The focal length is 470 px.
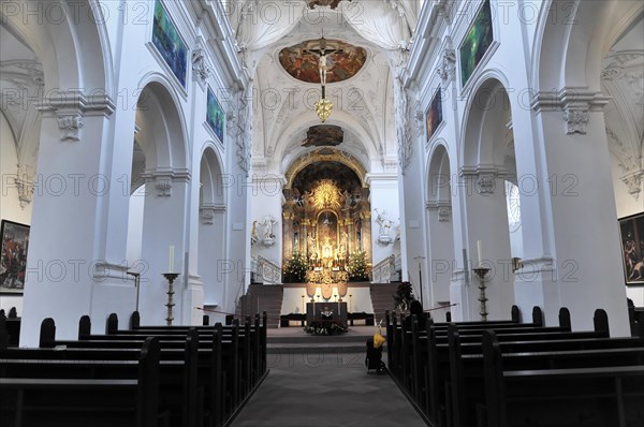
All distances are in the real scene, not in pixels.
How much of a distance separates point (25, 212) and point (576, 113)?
42.6ft

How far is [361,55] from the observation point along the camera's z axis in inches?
741

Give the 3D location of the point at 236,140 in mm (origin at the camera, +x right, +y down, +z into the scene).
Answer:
(-2470, -2128, 13656)

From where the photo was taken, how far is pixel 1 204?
12.0 meters

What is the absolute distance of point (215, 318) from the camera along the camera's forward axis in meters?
11.8

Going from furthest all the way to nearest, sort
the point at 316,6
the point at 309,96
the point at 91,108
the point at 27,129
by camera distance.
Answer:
the point at 309,96, the point at 316,6, the point at 27,129, the point at 91,108

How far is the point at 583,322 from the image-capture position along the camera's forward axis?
5.56 m

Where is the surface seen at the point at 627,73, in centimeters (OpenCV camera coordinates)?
(706, -324, 1091)

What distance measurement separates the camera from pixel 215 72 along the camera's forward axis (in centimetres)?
1180

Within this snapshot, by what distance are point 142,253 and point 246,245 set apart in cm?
508

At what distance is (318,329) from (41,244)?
698 cm

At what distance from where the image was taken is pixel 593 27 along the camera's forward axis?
5836 mm

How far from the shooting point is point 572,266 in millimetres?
5648

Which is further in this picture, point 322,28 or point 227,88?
point 322,28

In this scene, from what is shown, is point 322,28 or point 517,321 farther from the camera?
point 322,28

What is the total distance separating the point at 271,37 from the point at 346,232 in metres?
14.5

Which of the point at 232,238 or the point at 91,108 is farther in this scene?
the point at 232,238

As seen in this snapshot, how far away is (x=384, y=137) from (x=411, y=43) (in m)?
8.63

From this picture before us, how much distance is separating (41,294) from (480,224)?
23.7ft

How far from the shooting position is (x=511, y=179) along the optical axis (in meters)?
16.6

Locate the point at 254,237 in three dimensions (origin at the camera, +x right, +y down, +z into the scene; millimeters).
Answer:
(-3210, 1156, 22578)

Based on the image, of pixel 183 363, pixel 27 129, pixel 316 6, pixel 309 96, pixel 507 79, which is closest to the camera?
pixel 183 363

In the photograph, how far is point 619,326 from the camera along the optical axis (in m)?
5.54
